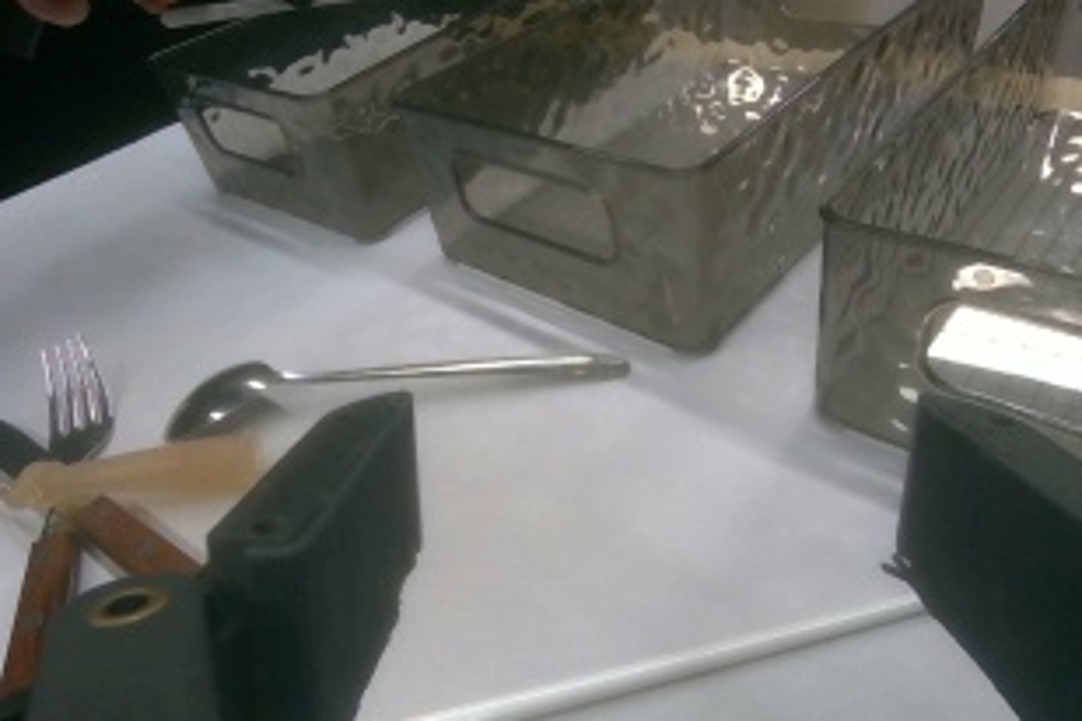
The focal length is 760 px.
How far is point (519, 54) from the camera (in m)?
0.355
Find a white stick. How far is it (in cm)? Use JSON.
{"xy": [250, 8], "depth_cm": 38.9}
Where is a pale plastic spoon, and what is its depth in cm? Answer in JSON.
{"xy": [211, 467], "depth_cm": 25.7}
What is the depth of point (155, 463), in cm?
25.7
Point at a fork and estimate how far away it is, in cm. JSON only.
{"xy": [78, 397], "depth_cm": 31.3}
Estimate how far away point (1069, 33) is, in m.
0.354
